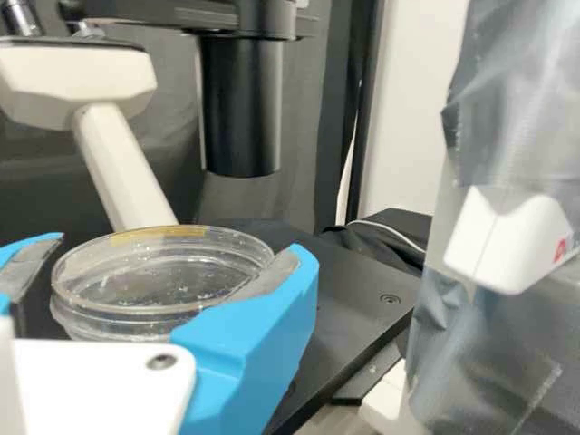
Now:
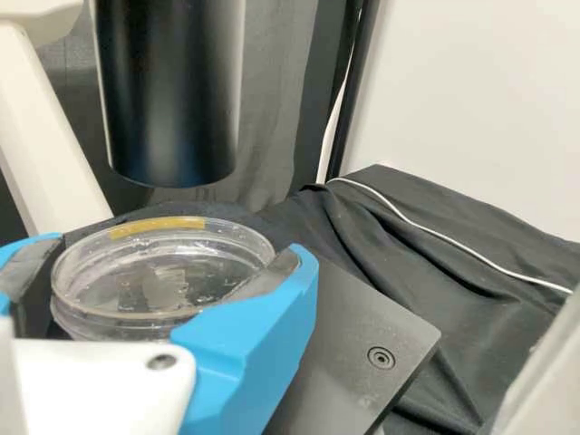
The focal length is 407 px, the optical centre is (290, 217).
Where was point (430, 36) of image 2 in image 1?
[423, 93]
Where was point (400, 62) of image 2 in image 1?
[400, 117]
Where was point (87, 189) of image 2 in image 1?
[166, 210]
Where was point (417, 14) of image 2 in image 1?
[409, 76]
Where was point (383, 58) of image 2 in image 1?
[385, 115]
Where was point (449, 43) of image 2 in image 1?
[440, 96]
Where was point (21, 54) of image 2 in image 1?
[120, 121]
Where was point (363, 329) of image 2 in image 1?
[374, 283]
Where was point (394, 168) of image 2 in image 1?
[407, 209]
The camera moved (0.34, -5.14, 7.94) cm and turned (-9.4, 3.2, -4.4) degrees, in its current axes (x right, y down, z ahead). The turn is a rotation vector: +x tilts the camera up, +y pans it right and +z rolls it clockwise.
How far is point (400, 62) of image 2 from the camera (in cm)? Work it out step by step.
Same point in image 1: (400, 117)
Lens distortion: small
Corrected for the turn = (400, 117) rotated by (9.4, -3.2, 4.4) degrees = (391, 53)
Disparity in x = 391 − 400 = -9 px, too small to triangulate
Depth ≈ 80.9 cm
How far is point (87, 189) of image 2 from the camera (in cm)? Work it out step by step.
Same point in image 1: (166, 210)
Lens distortion: small
Corrected for the turn = (166, 210) rotated by (9.4, -3.2, 4.4) degrees = (142, 131)
Disparity in y = 131 − 189 = -58 px
Pixels from centre = 131 − 217 = -86 px
Depth = (focal length × move down − pixels from centre × move ahead) / disparity = (407 × (-5.14) − (-86) × 7.94) / (-58) = (-2091.98 − (-682.84)) / (-58) = -1409.14 / (-58) = 24.3 cm
